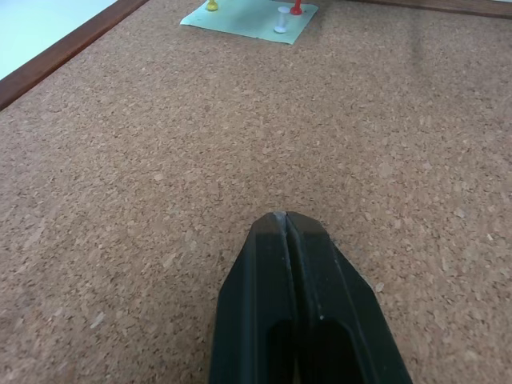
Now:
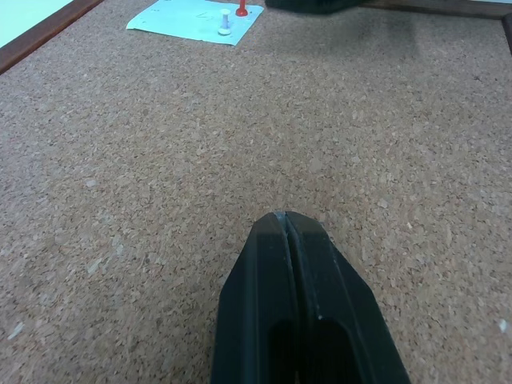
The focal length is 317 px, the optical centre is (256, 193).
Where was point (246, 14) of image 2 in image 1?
[300, 12]
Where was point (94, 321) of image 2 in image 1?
[172, 316]
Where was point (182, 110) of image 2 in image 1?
[244, 108]
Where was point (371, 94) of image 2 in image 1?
[437, 100]
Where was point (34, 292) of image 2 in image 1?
[110, 283]
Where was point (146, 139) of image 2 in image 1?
[210, 135]
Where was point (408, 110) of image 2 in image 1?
[478, 118]
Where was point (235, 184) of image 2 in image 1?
[305, 185]
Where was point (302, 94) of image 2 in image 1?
[365, 96]
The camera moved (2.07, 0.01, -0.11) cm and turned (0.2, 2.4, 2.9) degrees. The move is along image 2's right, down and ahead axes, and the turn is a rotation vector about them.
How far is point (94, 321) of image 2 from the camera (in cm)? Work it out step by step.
In image 1: (172, 316)
Lens distortion: small
Corrected for the turn = (172, 316) rotated by (-0.2, -2.4, -2.9) degrees = (164, 323)
Parallax in x = 164 - 94 = 70 px
Pixels from centre = 164 - 256 = -92 px
Depth = (focal length * move right - pixels from centre * move ahead) / parallax = (317 * 2.07 - (-92) * (-0.11)) / 70 = (656.19 - 10.12) / 70 = 646.07 / 70 = 9.2 cm
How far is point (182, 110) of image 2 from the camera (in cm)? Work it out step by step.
In image 1: (244, 108)
Lens distortion: small
Corrected for the turn = (244, 108) rotated by (-0.2, -2.4, -2.9) degrees = (226, 110)
Parallax in x = 226 - 182 = 44 px
Pixels from centre = 226 - 256 = -30 px
Depth = (focal length * move right - pixels from centre * move ahead) / parallax = (317 * 2.07 - (-30) * (-0.11)) / 44 = (656.19 - 3.3) / 44 = 652.89 / 44 = 14.8 cm
